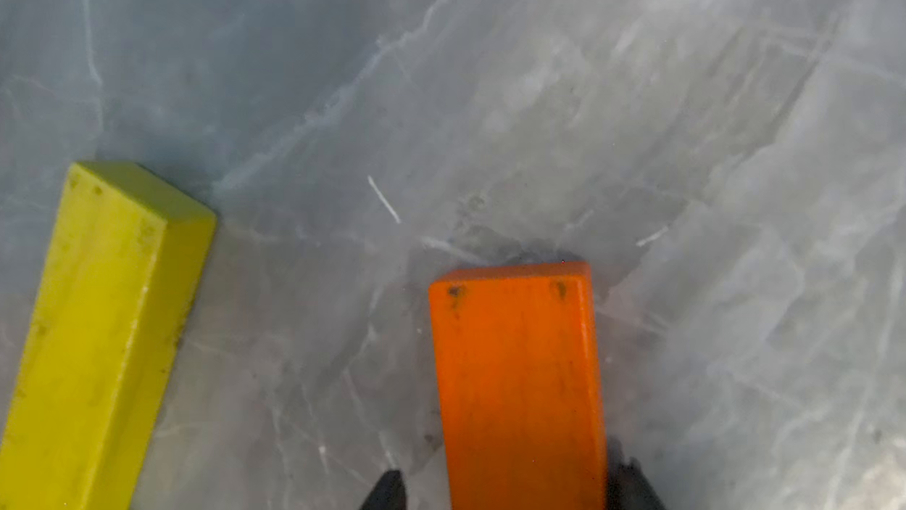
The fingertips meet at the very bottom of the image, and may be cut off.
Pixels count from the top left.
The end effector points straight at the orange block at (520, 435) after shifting zero centimetres to the right and two centimetres up.
